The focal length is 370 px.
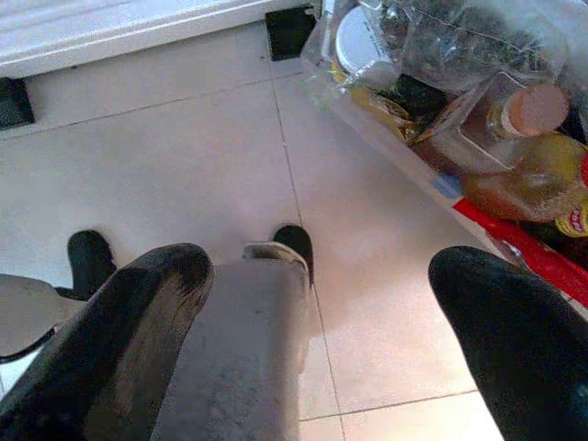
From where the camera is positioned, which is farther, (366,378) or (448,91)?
(366,378)

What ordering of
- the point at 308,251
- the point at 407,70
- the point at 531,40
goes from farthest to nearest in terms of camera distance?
the point at 308,251 → the point at 407,70 → the point at 531,40

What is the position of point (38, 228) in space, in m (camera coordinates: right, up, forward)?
(-0.444, -0.019, 0.642)

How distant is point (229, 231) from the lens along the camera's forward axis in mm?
630

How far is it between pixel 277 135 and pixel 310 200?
12.2 centimetres

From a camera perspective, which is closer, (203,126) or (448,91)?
(448,91)

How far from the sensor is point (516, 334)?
0.225ft

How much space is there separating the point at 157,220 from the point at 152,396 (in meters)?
0.598

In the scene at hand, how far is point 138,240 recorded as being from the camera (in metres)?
0.634

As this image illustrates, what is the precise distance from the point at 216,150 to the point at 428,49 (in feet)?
1.329

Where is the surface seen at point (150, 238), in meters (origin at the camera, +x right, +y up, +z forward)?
(-0.245, -0.036, 0.633)

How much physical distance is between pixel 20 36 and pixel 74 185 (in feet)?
0.772

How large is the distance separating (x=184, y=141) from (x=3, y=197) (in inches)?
13.49

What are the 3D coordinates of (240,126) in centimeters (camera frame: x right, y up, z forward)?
(-9.1, 15.3, 62.7)

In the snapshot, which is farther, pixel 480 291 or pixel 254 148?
pixel 254 148

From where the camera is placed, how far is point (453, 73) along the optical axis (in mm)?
306

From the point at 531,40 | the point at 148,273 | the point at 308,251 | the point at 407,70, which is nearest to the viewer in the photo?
the point at 148,273

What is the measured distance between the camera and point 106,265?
0.603m

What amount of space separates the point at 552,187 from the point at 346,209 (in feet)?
1.163

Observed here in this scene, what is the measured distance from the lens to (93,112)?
63.5cm

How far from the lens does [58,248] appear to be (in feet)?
2.107

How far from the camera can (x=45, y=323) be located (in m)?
0.386

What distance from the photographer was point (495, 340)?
2.93 inches
